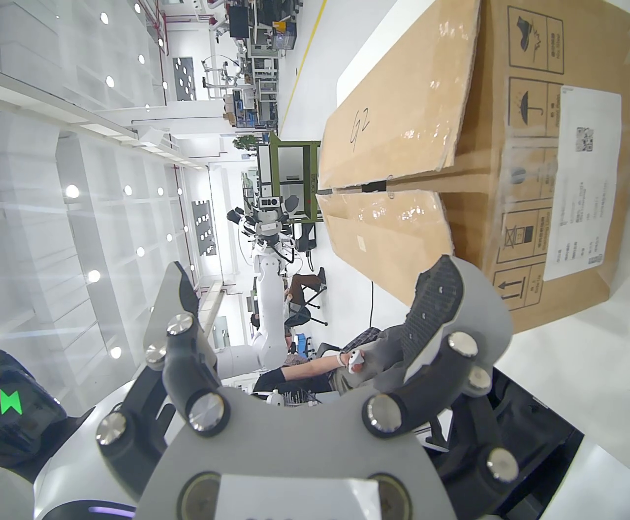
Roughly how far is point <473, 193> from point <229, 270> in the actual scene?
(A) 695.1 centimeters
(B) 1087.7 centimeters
A

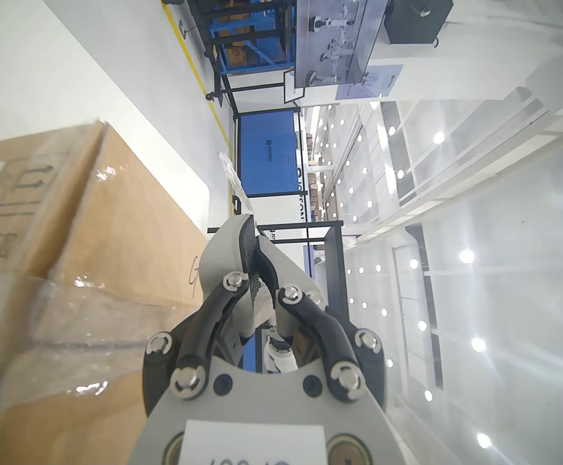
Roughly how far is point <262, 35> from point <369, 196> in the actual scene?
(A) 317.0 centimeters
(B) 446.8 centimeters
B

